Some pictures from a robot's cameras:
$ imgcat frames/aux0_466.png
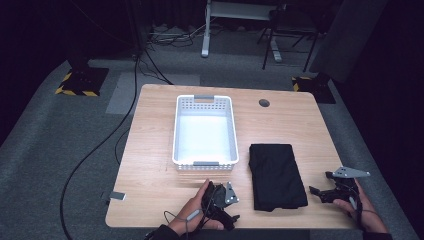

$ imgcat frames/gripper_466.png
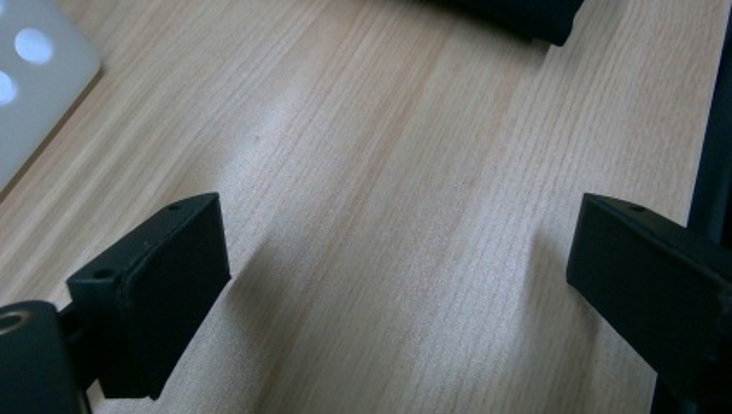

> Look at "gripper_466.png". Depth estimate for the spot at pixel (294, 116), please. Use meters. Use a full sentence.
The range from the camera to the spot at pixel (294, 116) is 0.120 m.
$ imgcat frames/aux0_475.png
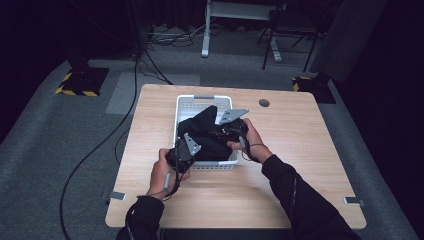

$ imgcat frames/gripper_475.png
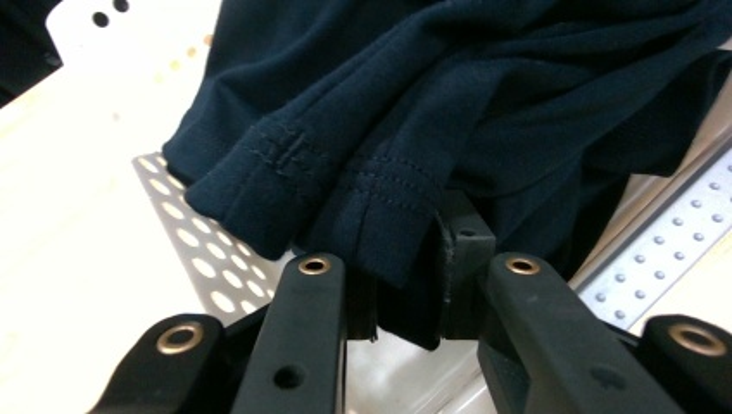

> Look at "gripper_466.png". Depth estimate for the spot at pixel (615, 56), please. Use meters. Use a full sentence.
The camera sees the spot at pixel (615, 56) at a depth of 0.125 m.
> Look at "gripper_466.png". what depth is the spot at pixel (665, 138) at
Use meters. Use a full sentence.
From the lens, the spot at pixel (665, 138) is about 0.113 m away.
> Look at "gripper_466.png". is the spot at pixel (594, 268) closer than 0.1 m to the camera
Yep.
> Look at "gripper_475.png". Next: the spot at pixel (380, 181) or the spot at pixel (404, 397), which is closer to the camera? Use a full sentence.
When the spot at pixel (380, 181) and the spot at pixel (404, 397) are compared by distance to the camera, the closer is the spot at pixel (380, 181).
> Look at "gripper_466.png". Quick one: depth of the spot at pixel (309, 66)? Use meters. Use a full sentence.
Seen from the camera, the spot at pixel (309, 66) lies at a depth of 0.127 m.
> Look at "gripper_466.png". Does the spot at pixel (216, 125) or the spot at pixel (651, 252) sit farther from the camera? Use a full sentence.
Looking at the spot at pixel (216, 125) and the spot at pixel (651, 252), the one further back is the spot at pixel (216, 125).
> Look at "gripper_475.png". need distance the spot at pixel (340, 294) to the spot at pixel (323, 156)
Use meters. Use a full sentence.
From the spot at pixel (340, 294) to the spot at pixel (323, 156) it is 0.033 m.
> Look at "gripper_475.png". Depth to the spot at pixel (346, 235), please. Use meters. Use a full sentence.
The picture puts the spot at pixel (346, 235) at a depth of 0.084 m.
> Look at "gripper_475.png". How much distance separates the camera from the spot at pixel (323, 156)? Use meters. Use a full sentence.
From where the picture was taken, the spot at pixel (323, 156) is about 0.086 m away.
